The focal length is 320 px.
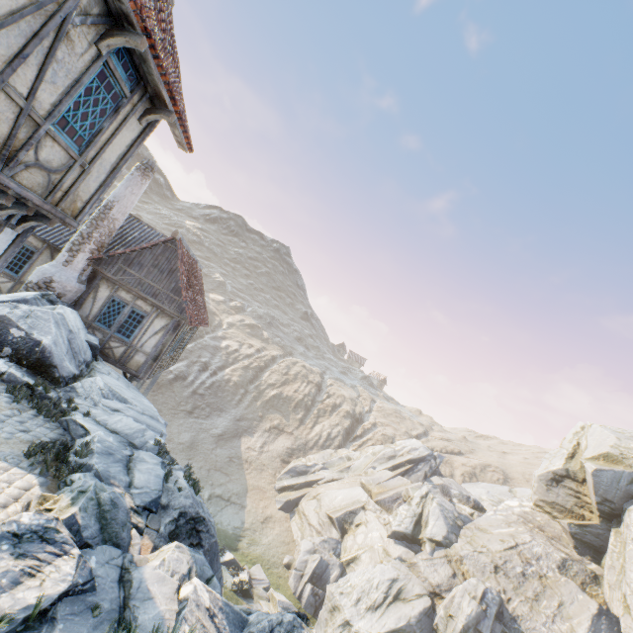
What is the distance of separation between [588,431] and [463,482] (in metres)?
18.2

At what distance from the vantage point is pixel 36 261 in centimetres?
1321

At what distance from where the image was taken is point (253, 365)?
48.9 meters

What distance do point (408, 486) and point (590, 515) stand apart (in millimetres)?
12537

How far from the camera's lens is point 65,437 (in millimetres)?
6953

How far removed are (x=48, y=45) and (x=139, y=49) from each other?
1196 mm

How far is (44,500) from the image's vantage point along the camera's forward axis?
15.7 ft

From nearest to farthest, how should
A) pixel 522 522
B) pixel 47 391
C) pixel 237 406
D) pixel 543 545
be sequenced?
pixel 47 391
pixel 543 545
pixel 522 522
pixel 237 406

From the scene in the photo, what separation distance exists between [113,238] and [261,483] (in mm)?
25632

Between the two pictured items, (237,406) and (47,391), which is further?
(237,406)

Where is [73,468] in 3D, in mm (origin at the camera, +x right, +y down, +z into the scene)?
(-4633, 2897, 6039)

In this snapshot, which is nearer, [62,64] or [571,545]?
[62,64]

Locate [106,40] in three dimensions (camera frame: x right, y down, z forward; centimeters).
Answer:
(-307, -404, 462)

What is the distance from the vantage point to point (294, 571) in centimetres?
2203

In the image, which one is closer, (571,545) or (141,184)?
(141,184)

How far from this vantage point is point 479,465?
45406 mm

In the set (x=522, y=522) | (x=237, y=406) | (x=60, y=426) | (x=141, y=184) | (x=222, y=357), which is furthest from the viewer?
(x=222, y=357)

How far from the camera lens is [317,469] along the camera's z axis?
34.3m

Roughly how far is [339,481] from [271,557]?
33.8ft

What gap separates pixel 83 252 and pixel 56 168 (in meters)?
8.90

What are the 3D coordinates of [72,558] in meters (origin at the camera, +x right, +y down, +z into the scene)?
(-2.94, 2.91, 3.81)

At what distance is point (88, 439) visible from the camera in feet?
22.2

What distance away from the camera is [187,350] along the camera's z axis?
42.2 meters
